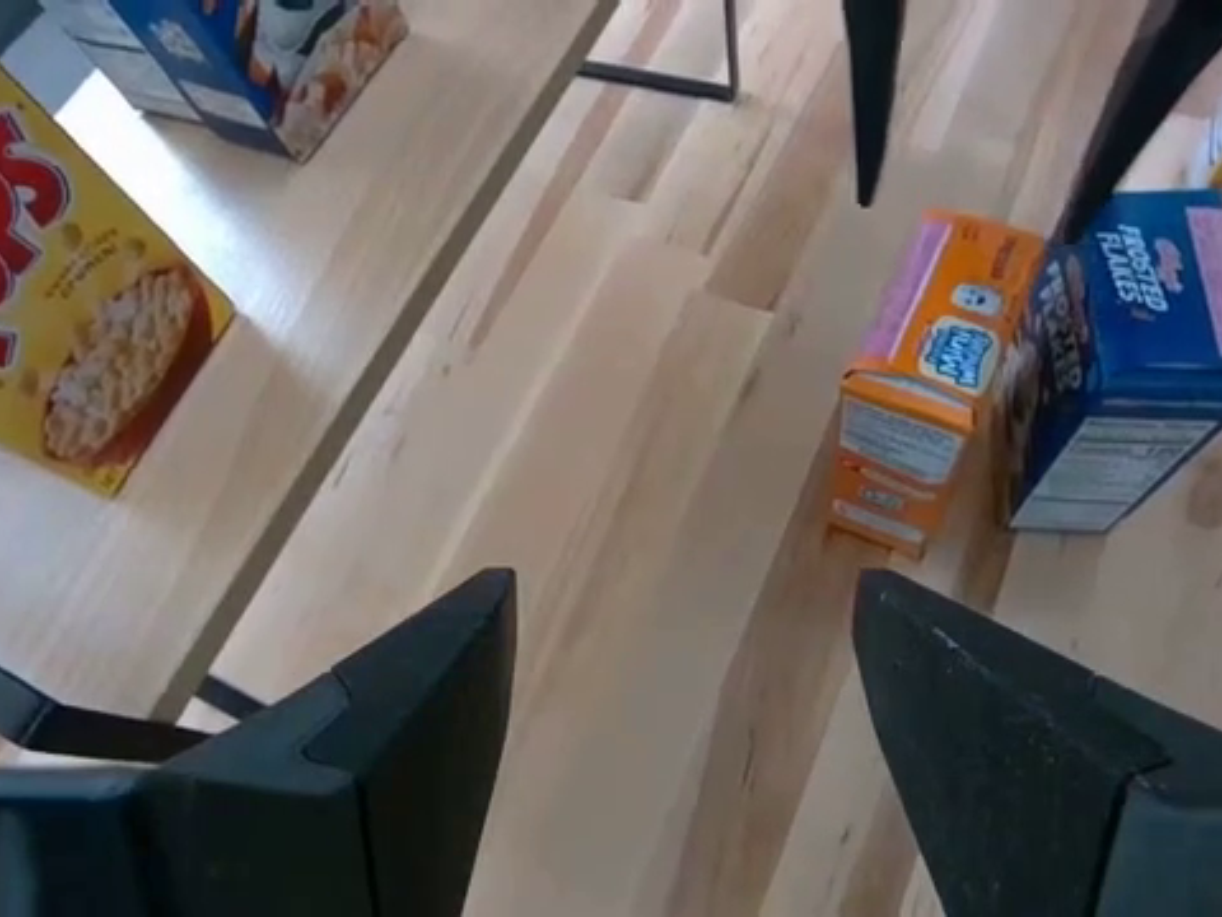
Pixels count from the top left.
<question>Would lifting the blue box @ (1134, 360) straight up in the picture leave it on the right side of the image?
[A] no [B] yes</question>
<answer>B</answer>
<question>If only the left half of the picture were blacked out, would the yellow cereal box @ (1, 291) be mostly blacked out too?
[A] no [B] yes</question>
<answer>B</answer>
